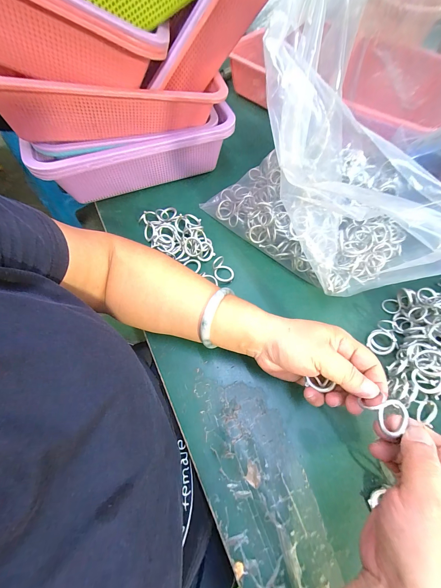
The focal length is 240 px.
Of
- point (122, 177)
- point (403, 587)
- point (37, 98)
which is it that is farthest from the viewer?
point (122, 177)

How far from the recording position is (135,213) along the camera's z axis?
38.9 cm

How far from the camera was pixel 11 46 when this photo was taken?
0.235 m

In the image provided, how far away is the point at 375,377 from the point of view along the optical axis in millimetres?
207

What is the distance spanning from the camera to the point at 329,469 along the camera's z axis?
24.0 centimetres

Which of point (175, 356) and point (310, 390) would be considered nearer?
point (310, 390)

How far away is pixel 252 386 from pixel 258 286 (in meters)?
0.133

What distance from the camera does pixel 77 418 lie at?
0.138 meters

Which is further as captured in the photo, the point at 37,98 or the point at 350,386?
the point at 37,98

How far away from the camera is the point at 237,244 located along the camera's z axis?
14.34 inches

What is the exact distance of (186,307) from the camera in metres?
0.248

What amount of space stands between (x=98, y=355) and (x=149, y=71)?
1.004ft

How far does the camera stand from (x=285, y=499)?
22.7 centimetres

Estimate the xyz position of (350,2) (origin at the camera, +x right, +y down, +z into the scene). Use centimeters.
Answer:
(10.4, -23.2, 19.3)

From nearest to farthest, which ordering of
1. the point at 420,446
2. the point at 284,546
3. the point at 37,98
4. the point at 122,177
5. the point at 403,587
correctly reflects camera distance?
the point at 403,587 < the point at 420,446 < the point at 284,546 < the point at 37,98 < the point at 122,177

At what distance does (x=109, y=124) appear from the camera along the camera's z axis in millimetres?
308

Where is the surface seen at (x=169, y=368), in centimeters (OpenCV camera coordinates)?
(-5.9, 8.7, 28.3)

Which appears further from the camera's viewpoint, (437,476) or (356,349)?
(356,349)

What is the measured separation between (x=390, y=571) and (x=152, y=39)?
44.2 cm

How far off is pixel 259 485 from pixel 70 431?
190 millimetres

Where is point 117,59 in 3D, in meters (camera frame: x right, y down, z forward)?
(-0.103, -0.234, 0.244)

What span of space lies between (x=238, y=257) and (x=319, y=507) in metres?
0.292

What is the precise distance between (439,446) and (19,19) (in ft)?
1.604
